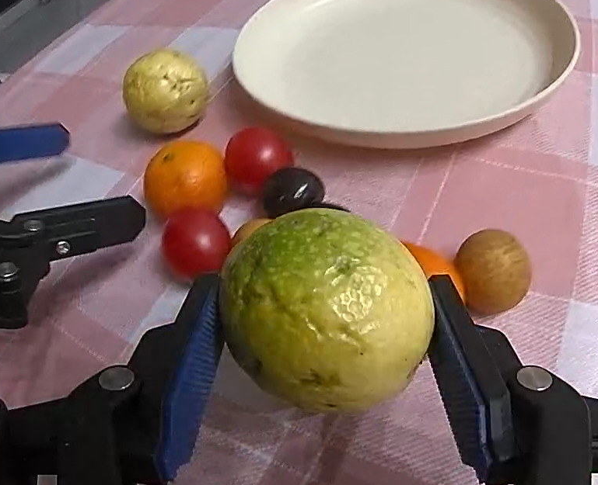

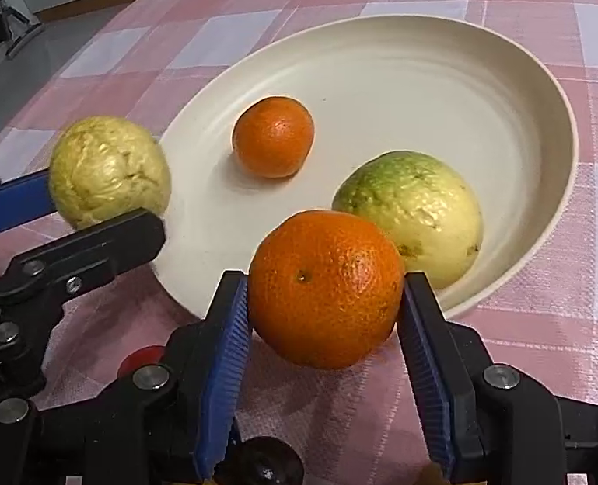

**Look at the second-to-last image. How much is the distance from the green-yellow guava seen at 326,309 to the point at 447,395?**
3.2 centimeters

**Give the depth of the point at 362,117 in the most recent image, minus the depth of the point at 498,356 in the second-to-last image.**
15.0 centimeters

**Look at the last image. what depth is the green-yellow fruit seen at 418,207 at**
13.8 centimeters

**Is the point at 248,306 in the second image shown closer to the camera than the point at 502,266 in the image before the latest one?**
yes

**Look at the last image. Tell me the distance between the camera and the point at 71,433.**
7.4 centimeters

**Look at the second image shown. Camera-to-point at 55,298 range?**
11.5 centimeters

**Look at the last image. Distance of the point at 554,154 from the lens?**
16.9 centimeters

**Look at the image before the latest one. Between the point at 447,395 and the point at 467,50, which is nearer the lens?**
the point at 447,395

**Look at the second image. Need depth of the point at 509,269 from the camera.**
14.0 centimeters

